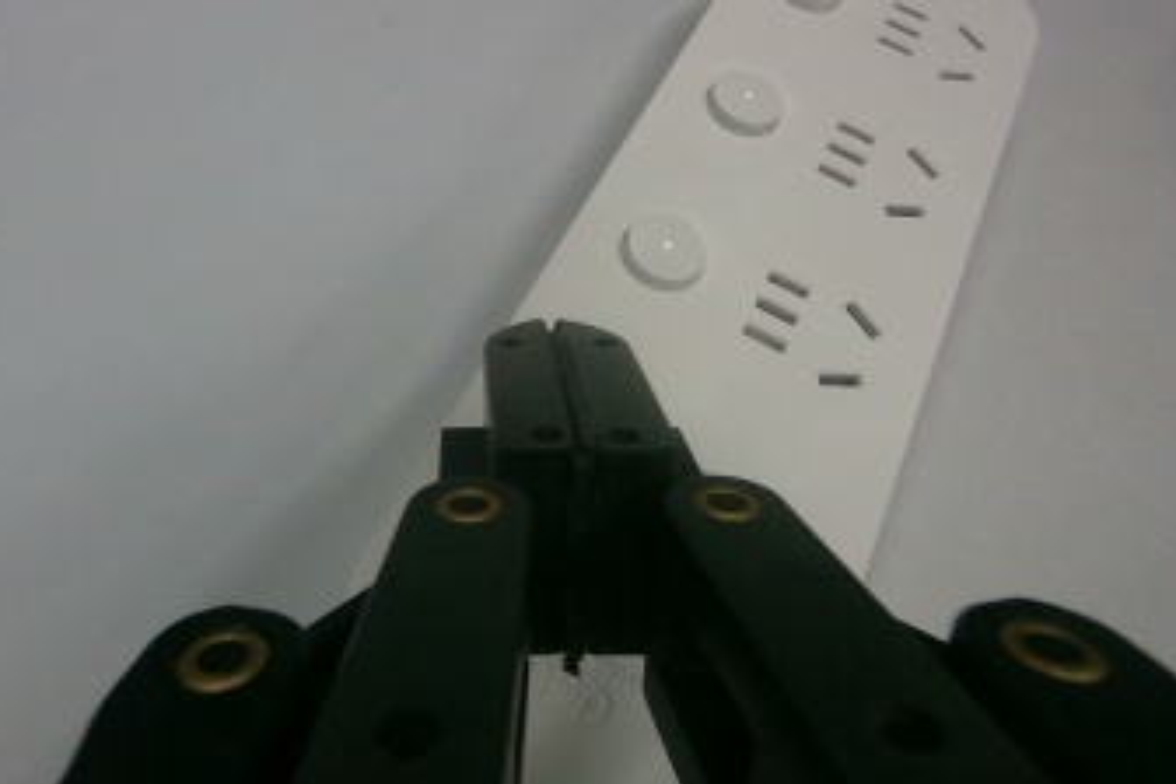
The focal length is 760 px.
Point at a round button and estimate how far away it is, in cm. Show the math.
Pixel: (663, 250)
Endpoints: (629, 235), (701, 271)
Apparent size = √((701 - 629)² + (271 - 235)²) = 80 px
Actual size ≈ 1.4 cm
Depth = focal length · actual size / apparent size = 760 · 1.4 / 80 = 13.3 cm
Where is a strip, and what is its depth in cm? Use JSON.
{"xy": [785, 264], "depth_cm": 13.6}
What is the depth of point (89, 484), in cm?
13.8
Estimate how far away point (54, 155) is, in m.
0.167
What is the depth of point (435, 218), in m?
0.170
